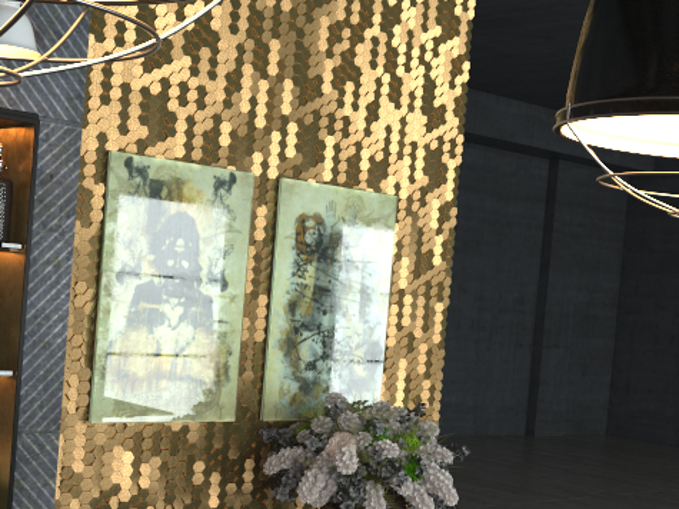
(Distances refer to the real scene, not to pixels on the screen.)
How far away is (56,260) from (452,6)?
8.60 ft

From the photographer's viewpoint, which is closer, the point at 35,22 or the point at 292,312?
the point at 35,22

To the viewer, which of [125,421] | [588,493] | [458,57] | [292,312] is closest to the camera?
[125,421]

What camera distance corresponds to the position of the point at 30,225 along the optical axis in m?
4.48

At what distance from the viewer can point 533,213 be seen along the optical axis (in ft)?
56.8

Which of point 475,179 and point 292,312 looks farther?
point 475,179

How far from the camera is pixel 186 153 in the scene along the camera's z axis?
209 inches

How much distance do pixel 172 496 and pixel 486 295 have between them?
38.5 ft

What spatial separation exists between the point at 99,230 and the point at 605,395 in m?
14.3

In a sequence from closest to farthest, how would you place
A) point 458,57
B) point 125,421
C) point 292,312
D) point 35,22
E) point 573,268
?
point 35,22
point 125,421
point 292,312
point 458,57
point 573,268

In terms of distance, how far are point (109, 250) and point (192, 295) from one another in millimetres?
437

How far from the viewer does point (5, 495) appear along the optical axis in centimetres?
447

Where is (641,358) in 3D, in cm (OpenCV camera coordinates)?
(433, 149, 1800)

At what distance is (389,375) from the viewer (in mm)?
6131

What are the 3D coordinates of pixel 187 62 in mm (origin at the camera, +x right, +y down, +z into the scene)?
(-618, -783, 5294)

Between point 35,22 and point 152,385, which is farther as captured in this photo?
point 152,385

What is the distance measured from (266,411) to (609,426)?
13.5m

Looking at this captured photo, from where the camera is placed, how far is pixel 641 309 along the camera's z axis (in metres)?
18.1

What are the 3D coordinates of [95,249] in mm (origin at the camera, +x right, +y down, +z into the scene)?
(-959, -17, 5039)

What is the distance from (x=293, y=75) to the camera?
18.6 feet

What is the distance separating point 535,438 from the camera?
17.1 metres

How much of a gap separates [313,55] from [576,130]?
3420mm

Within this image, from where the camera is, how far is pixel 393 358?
6.14 metres
